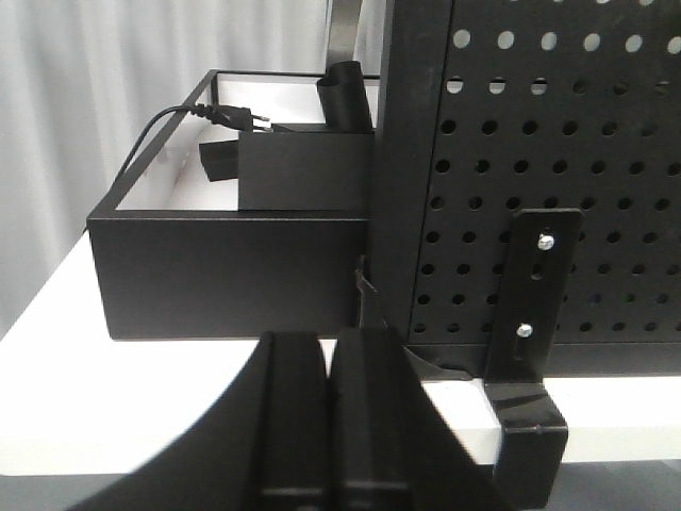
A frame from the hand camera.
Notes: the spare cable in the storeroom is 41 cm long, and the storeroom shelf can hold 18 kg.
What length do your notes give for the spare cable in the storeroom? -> The spare cable is 41 cm long.
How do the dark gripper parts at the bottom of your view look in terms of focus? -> They look blurry and out of focus.
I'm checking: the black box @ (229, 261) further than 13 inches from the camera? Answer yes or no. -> No
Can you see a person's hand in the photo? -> No, there isn't one.
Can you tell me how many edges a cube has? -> A cube has 12 edges.
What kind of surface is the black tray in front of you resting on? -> A plain white surface
